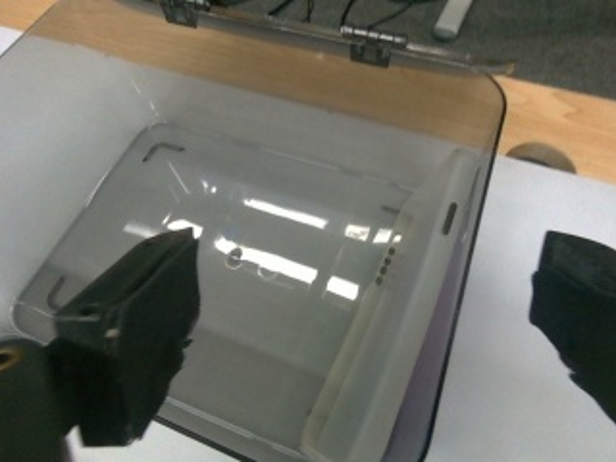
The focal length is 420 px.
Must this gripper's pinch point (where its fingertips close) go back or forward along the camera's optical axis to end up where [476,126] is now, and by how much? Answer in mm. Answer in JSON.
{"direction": "forward", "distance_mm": 82}

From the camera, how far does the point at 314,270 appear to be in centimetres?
24.4

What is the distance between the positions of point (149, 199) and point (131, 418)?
23.0 cm

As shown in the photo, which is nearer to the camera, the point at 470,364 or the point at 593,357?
the point at 593,357

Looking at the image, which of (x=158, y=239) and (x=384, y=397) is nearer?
(x=158, y=239)

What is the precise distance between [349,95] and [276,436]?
18.1 centimetres

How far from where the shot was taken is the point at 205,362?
0.736 ft

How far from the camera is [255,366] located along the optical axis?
0.221 meters

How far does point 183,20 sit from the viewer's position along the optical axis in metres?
0.220

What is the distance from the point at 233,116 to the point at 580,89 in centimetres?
124.1

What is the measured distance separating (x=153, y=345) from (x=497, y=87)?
6.46 inches

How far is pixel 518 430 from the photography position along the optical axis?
0.647 ft

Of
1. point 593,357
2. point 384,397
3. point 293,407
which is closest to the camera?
point 593,357

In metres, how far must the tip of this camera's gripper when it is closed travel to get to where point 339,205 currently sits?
0.154

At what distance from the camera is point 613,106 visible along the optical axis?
0.311 m

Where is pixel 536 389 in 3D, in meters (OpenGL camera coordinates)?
(0.114, -0.080, -0.205)

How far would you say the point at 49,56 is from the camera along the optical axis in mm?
224

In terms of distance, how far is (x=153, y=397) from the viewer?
74 mm

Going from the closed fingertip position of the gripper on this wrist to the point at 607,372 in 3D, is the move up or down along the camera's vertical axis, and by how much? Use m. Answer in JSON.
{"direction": "down", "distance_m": 0.018}

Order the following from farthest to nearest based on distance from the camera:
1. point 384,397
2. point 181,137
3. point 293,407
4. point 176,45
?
point 181,137 > point 176,45 > point 293,407 > point 384,397

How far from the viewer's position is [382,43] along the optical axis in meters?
0.188

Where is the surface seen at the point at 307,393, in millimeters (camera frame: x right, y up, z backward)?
(0, -83, -213)

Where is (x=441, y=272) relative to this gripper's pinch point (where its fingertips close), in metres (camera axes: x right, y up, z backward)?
(0.036, -0.009, -0.041)

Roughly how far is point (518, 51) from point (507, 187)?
124.2 centimetres

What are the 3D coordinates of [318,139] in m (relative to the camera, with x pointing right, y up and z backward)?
(0.007, 0.063, -0.290)

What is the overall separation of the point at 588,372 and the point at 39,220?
277 mm

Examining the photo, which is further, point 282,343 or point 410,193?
point 410,193
